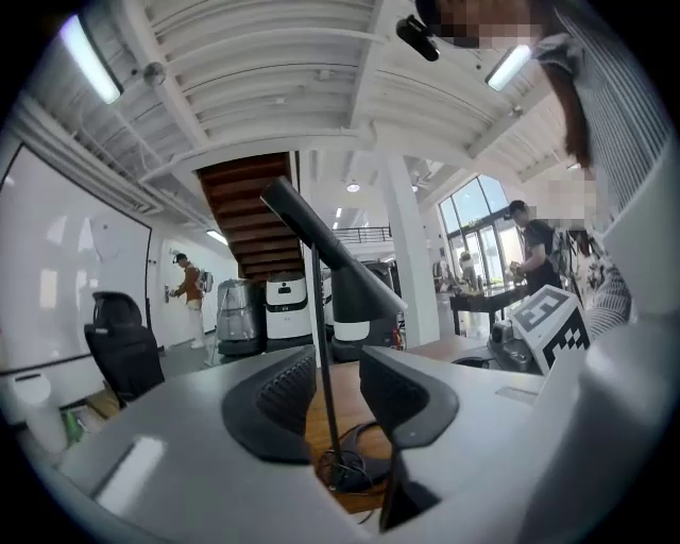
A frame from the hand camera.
shallower of pixel 255,196 and pixel 461,222 - Pixel 255,196.
farther item, pixel 394,328 vs pixel 271,276 - Pixel 271,276.
pixel 394,328 distance from pixel 461,222 - 7.41 metres.
